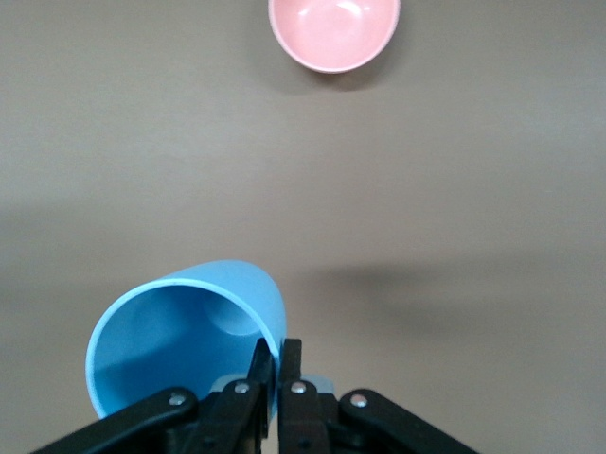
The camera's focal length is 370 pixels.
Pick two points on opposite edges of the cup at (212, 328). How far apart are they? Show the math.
Physical span: about 8.8 cm
Edge pixels: (85, 366), (283, 307)
Span in the image = sqrt((283 - 85)^2 + (366 - 307)^2) = 207 px
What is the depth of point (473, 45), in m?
0.435
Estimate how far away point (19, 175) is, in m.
0.470
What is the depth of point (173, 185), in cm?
46.7
